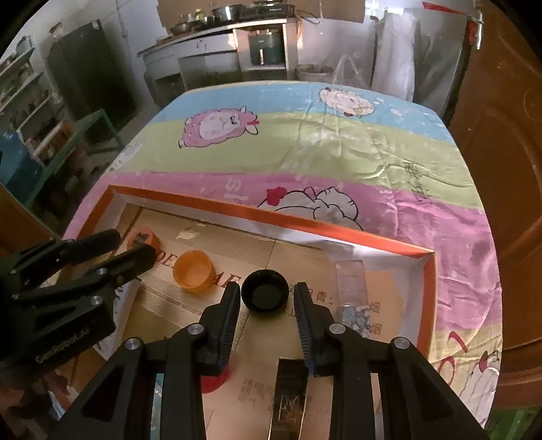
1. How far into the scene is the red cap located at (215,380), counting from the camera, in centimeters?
Approximately 9.8 centimeters.
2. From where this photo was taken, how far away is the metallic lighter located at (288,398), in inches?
Looks like 3.3 inches.
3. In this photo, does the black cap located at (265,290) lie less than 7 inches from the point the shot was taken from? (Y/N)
Y
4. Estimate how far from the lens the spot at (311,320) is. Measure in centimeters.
I'd say 8.2 centimeters.
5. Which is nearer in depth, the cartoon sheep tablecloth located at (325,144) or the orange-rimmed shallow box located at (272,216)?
That would be the orange-rimmed shallow box.
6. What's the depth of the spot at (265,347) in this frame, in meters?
I'd estimate 0.117 meters.
